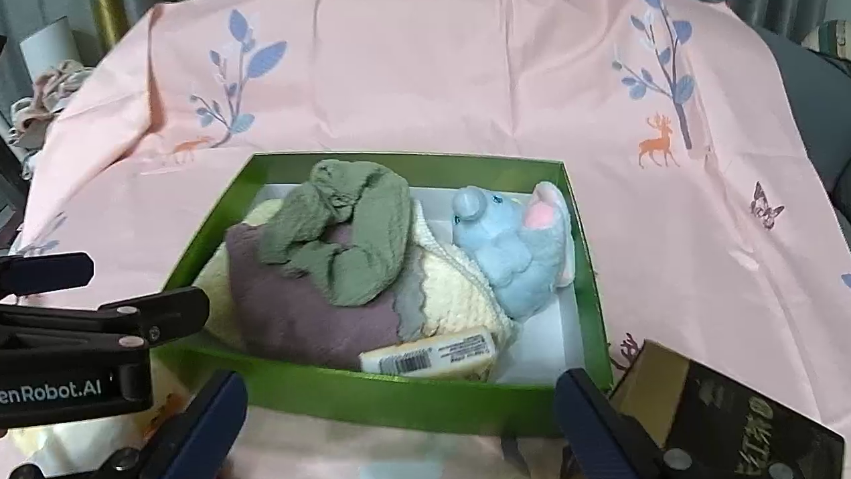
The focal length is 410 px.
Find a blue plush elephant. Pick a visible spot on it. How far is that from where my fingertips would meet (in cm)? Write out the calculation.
Where the fingertips would meet: pixel (409, 373), depth ≈ 12.9 cm
Blue plush elephant: pixel (520, 244), depth ≈ 25.1 cm
Forward = object depth − fingertip depth = 25.1 − 12.9 = 12.2 cm
Right of the fingertips ≈ 7.1 cm
Down from the fingertips ≈ -4.7 cm
Straight-line distance = √(forward² + right² + down²) = √(12.2² + 7.1² + (-4.7)²) = 14.9 cm
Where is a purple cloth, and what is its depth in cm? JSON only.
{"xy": [286, 319], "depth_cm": 23.5}
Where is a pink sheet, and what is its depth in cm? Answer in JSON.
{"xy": [512, 56], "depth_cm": 44.7}
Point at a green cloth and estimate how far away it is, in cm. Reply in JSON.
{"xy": [363, 192], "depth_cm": 25.3}
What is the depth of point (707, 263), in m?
0.311
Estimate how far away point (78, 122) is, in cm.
46.6
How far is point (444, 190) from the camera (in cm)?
34.1
